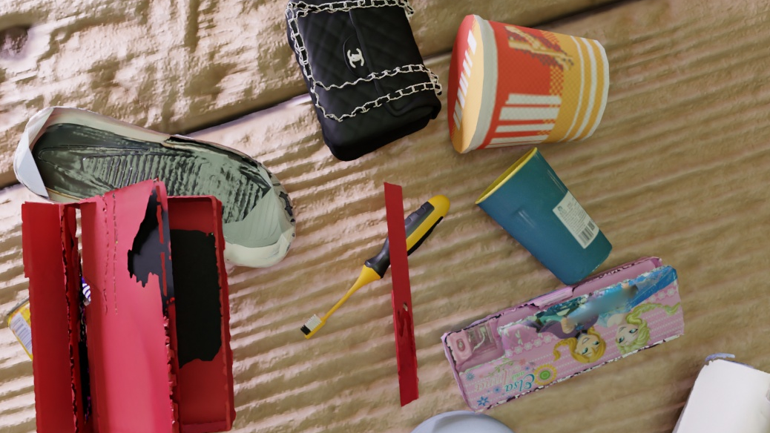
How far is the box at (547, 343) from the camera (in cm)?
65.3
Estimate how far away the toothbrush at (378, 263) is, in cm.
67.4
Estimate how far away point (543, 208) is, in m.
0.618
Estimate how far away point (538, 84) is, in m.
0.585
